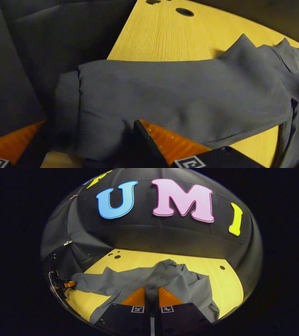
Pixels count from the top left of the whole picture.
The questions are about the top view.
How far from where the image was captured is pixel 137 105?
0.178 meters

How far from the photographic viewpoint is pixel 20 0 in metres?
0.294

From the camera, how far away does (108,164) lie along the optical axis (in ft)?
0.441

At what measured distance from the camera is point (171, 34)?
33.4cm

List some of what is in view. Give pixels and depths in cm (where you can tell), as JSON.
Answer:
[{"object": "yellow wooden table", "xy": [157, 29], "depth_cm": 33.6}, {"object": "grey long-sleeved shirt", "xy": [200, 93]}]

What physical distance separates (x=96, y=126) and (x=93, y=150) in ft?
0.088

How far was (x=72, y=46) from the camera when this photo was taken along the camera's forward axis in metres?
0.512

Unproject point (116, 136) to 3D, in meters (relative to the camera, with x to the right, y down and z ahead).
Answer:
(-0.026, 0.055, 0.149)

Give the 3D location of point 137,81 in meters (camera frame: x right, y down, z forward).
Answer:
(-0.013, -0.003, 0.196)

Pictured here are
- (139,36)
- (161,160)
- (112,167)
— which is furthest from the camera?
(139,36)

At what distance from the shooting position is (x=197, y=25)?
1.284ft

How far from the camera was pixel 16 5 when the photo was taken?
0.965 feet

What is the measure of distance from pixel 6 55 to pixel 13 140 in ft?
1.386

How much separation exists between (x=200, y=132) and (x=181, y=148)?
0.073 meters

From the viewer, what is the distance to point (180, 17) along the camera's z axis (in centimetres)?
40.2

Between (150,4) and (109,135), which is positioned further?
(150,4)

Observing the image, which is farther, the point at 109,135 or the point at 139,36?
the point at 139,36

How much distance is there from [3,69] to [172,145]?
49.0 centimetres
